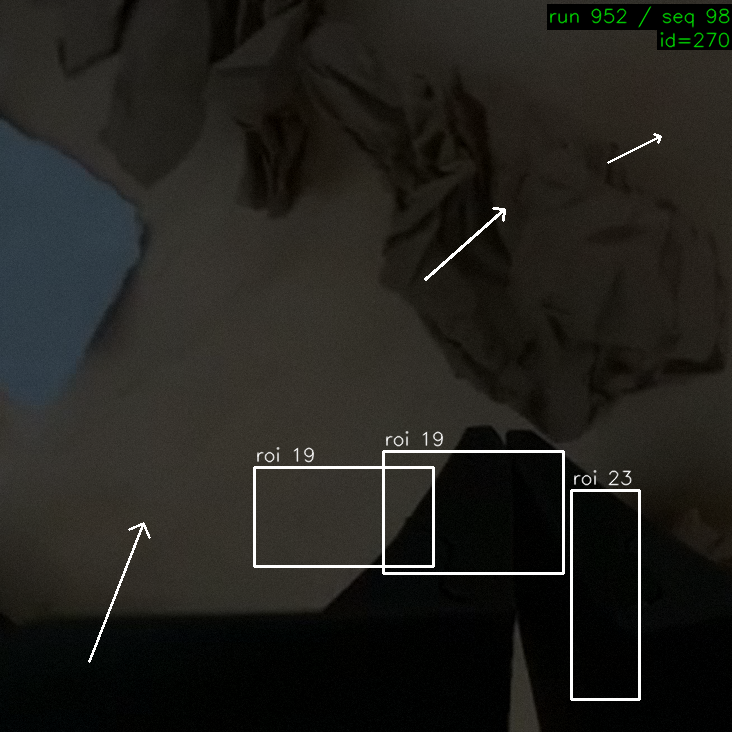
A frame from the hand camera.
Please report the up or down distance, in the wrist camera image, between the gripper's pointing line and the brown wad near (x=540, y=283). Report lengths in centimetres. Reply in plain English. Shift 3 cm up to line up.
